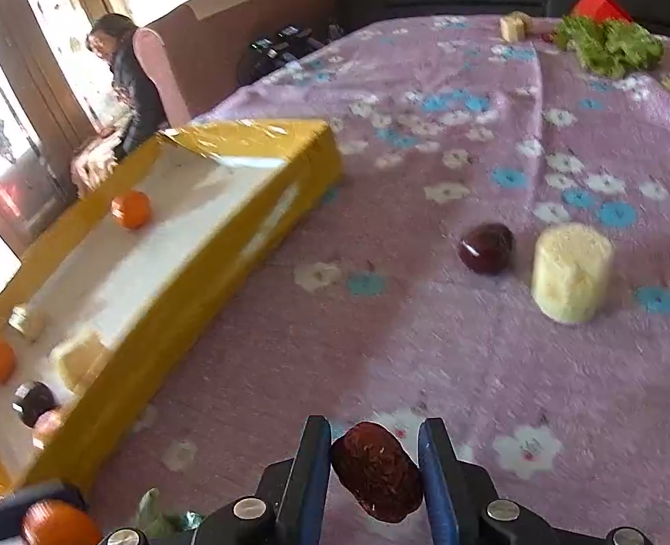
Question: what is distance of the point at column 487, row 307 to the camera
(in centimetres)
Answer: ~18.5 centimetres

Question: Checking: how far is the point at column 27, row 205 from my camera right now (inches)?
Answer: ~97.0 inches

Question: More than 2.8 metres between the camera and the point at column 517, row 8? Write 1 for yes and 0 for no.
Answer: 0

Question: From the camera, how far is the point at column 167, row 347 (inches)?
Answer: ~8.1 inches

